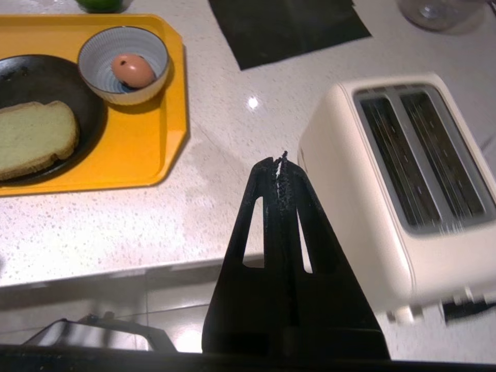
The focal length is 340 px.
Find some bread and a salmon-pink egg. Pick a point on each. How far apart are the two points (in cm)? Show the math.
Bread: at (15, 140), depth ≈ 40.9 cm
Salmon-pink egg: at (133, 70), depth ≈ 44.0 cm
Offset across the image ≈ 16.7 cm
Depth offset = 44.0 - 40.9 = 3.1 cm
Distance = √(offset across the image² + depth offset²) = √(16.7² + 3.1²) = 17.0 cm
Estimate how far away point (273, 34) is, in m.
0.544
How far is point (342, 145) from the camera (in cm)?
31.6
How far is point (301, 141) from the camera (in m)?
0.418
